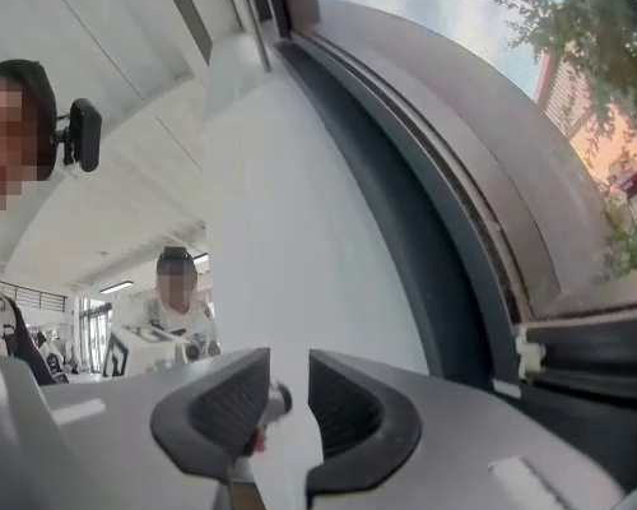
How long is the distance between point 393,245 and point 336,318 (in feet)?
0.342

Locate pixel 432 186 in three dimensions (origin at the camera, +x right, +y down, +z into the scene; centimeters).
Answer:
(11.5, -6.7, 17.7)

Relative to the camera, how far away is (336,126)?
262mm

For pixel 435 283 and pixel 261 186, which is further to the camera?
pixel 261 186

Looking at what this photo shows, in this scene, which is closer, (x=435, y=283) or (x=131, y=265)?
(x=435, y=283)

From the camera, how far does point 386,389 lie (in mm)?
63

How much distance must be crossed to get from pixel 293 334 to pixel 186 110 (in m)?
1.928

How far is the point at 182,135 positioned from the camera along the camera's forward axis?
1.341m

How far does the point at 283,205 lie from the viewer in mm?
261

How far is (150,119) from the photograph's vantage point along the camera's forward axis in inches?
41.19

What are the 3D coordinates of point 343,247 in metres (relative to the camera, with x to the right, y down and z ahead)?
(0.031, -0.009, 0.237)

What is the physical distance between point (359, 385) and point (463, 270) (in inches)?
6.91

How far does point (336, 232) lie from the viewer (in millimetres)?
244

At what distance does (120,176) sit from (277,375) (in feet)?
8.303

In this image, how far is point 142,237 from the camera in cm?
233.6

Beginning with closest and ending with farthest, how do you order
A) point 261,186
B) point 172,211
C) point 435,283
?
point 435,283, point 261,186, point 172,211

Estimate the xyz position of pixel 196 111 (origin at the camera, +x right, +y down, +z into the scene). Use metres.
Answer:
(-0.984, -1.246, 1.209)

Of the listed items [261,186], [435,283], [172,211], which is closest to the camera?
[435,283]

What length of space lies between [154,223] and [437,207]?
3.256 m

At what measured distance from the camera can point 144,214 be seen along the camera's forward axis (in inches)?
77.26

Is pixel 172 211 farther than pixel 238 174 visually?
Yes

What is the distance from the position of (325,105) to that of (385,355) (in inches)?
14.44

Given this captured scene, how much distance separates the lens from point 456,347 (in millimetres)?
164
